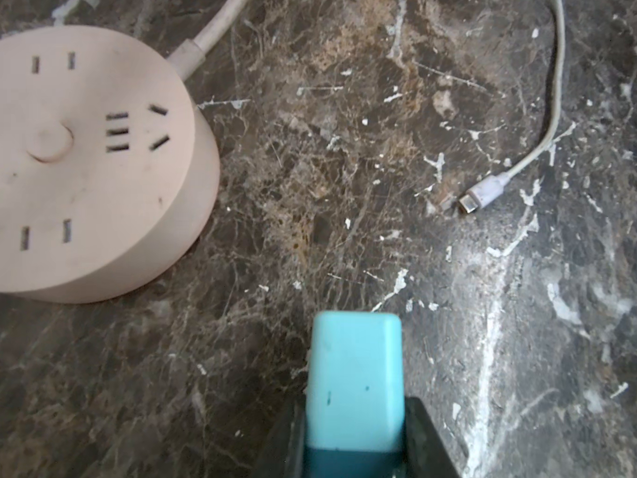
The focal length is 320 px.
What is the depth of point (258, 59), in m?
0.165
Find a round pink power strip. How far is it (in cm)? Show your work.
Pixel: (63, 151)
Endpoints: (62, 26), (62, 302)
Apparent size = 302 - 26 = 276 px
Physical size ~ 10.2 cm
Depth = focal length * physical size / apparent size = 320 * 10.2 / 276 = 11.8 cm
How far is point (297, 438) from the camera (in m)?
0.076
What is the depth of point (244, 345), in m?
0.127
